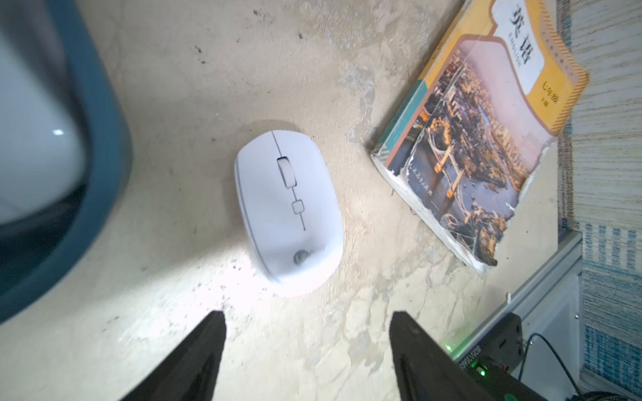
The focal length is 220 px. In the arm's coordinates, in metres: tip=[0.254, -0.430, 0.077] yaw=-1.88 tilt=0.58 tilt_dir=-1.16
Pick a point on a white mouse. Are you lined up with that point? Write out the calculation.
White mouse: pixel (288, 212)
Where the gripper would land: (284, 287)
Offset right in the picture ≈ 0.005 m
Offset up in the picture ≈ 0.038 m
Picture right, in the arm's axes = (cos(yaw), sin(yaw)) = (cos(-1.88), sin(-1.88)) = (-0.304, -0.953)
Picture up, in the arm's axes = (-sin(yaw), cos(yaw)) = (0.953, -0.304)
Move = offset right × picture right + offset up × picture up = 0.005 × (-0.304, -0.953) + 0.038 × (0.953, -0.304) = (0.035, -0.016) m
Goal = tip + move = (0.254, -0.430) + (0.035, -0.016) = (0.289, -0.446) m
Length of the move = √(0.035² + (-0.016)²) = 0.038 m
Lined up (within 0.02 m)? 0.038 ≥ 0.02, so no
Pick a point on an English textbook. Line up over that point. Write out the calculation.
English textbook: pixel (487, 139)
Where the gripper would land: (284, 287)
Offset right in the picture ≈ 0.207 m
Offset up in the picture ≈ 0.088 m
Picture right, in the arm's axes = (cos(yaw), sin(yaw)) = (cos(-1.88), sin(-1.88)) = (-0.304, -0.953)
Picture up, in the arm's axes = (-sin(yaw), cos(yaw)) = (0.953, -0.304)
Move = offset right × picture right + offset up × picture up = 0.207 × (-0.304, -0.953) + 0.088 × (0.953, -0.304) = (0.021, -0.224) m
Goal = tip + move = (0.254, -0.430) + (0.021, -0.224) = (0.275, -0.654) m
Length of the move = √(0.021² + (-0.224)²) = 0.225 m
Already lined up (within 0.02 m)? 0.225 ≥ 0.02, so no
